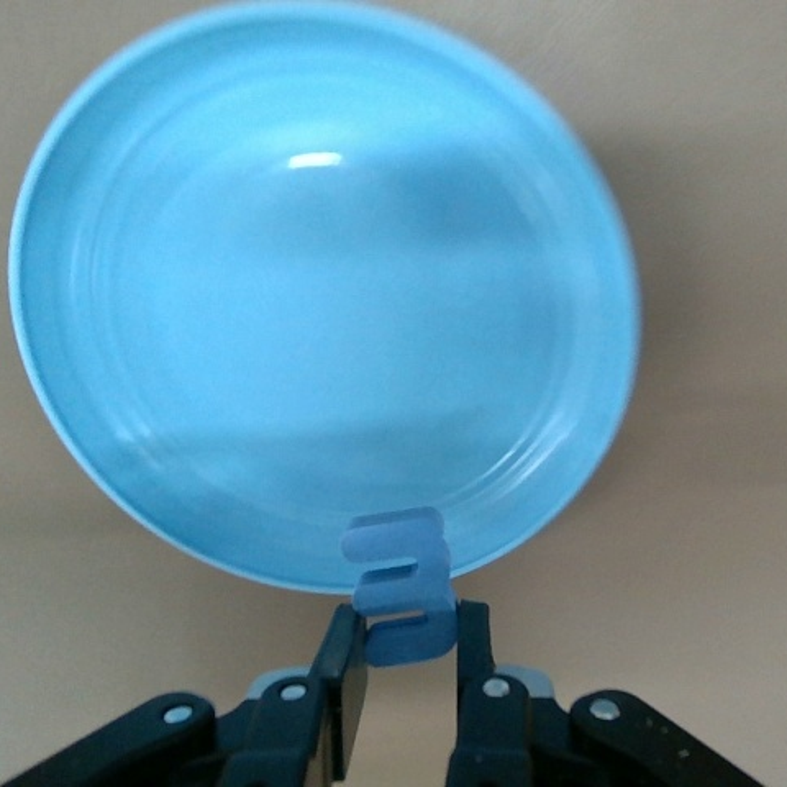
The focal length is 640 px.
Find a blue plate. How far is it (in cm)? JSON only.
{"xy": [213, 328], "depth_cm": 21.7}
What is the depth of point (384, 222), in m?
0.203
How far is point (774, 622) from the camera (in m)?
0.285
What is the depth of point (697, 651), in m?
0.292
